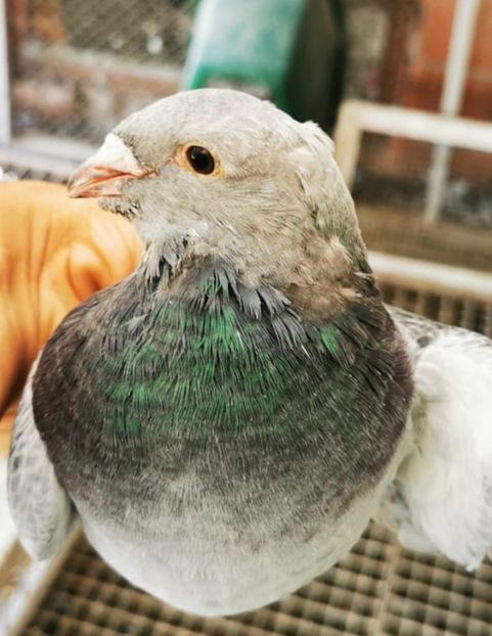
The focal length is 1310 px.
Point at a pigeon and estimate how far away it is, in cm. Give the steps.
Pixel: (233, 371)
Opposite edges: (229, 93), (241, 608)
Apparent span = sqrt((241 - 229)**2 + (608 - 93)**2) = 515 px
Physical span ~ 11.5 cm
Depth = focal length * physical span / apparent span = 1310 * 11.5 / 515 = 29.3 cm
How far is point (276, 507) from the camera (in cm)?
29.9
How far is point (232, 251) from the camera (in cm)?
28.0
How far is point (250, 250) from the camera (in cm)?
27.8
